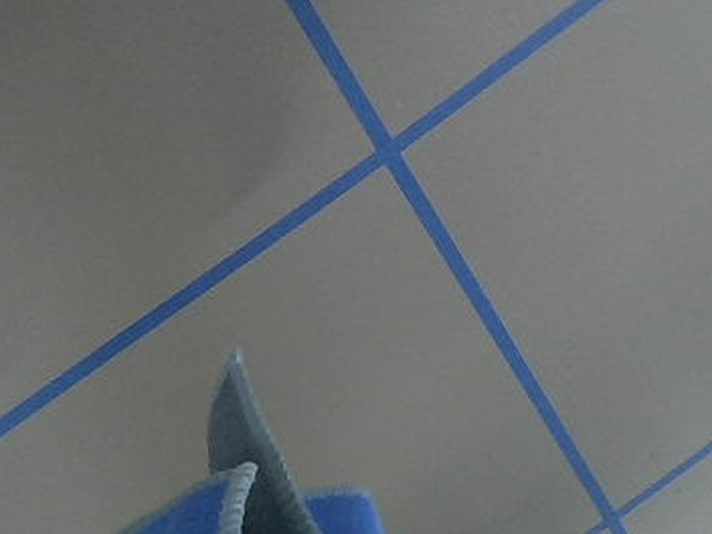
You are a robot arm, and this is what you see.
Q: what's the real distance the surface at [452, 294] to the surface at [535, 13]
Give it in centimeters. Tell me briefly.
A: Taking depth into account, the surface at [452, 294] and the surface at [535, 13] are 17.3cm apart.
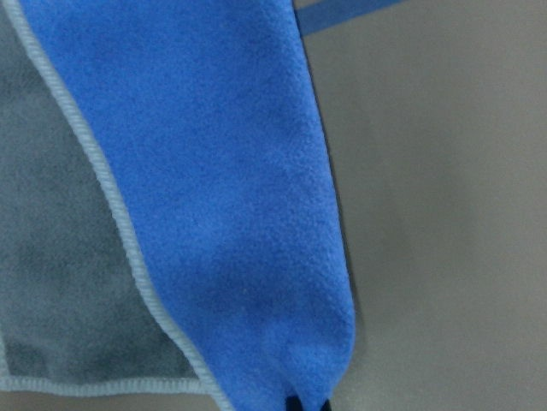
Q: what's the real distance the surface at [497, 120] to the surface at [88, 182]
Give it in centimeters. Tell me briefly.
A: Taking depth into account, the surface at [497, 120] and the surface at [88, 182] are 17.2cm apart.
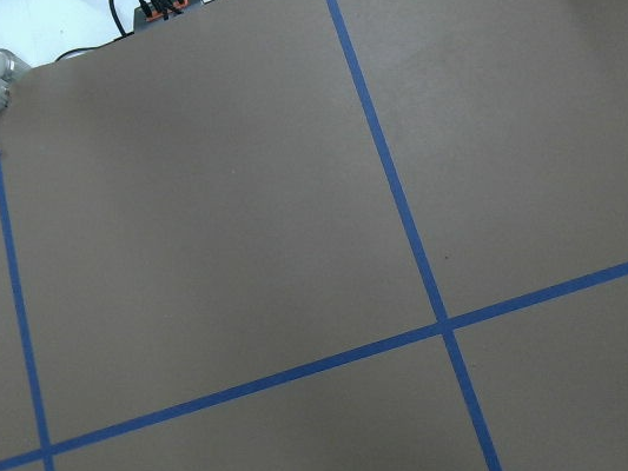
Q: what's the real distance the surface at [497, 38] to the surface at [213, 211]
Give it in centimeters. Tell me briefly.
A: Taking depth into account, the surface at [497, 38] and the surface at [213, 211] are 31.9cm apart.
